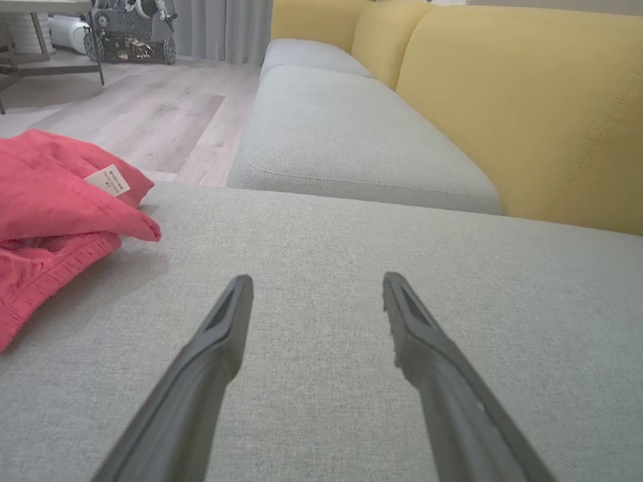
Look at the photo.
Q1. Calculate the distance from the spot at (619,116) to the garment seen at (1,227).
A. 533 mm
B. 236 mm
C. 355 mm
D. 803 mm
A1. D

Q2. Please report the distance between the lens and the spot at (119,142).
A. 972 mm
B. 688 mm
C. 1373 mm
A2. C

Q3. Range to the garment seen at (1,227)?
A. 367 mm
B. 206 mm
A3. B

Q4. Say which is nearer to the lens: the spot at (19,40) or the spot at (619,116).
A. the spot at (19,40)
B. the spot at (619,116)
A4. B

